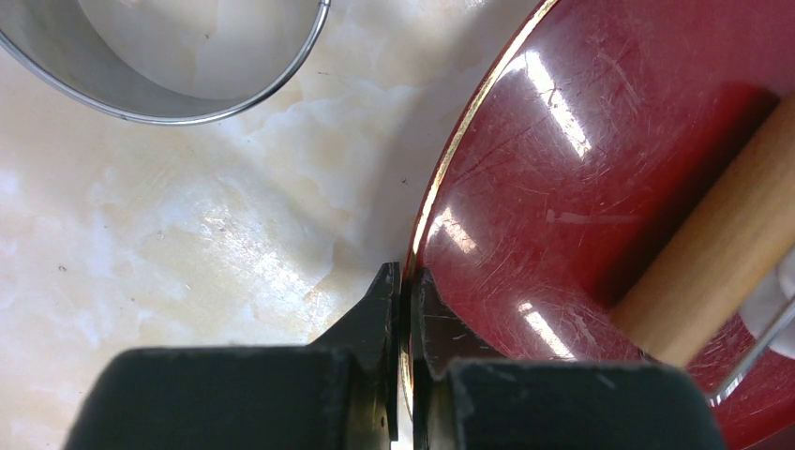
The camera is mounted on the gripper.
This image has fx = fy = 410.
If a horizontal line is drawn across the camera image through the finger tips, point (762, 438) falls below it.
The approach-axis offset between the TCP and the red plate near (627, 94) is 0.040 m.
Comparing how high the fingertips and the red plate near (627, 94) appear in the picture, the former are lower.
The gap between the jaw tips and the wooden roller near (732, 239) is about 0.112 m.
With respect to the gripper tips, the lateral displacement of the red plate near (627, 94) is 0.075 m right.
